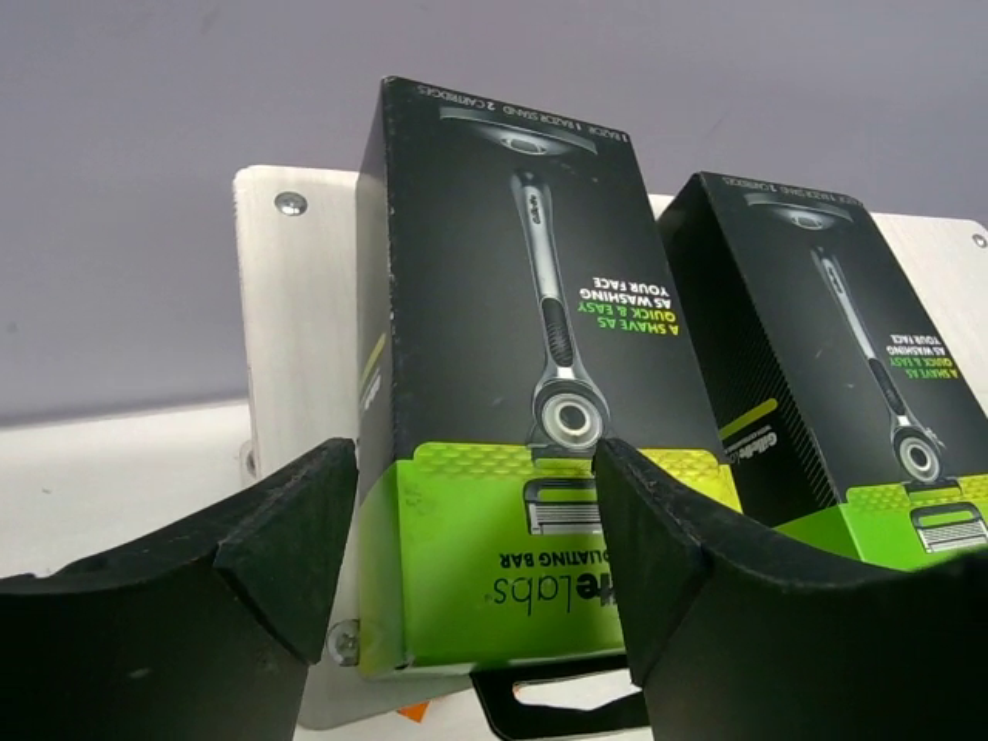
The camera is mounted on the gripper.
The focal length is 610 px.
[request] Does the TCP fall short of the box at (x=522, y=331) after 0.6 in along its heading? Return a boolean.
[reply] True
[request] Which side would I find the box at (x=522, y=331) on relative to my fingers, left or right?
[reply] Right.
